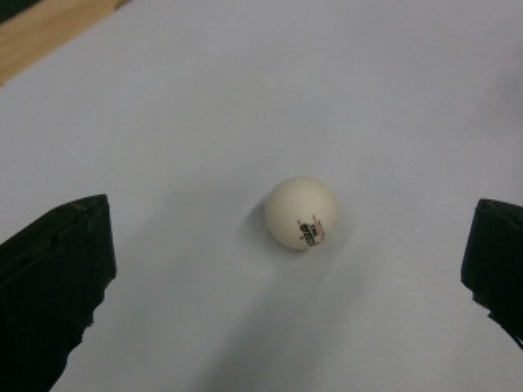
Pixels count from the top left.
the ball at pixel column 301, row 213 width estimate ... 0.039 m
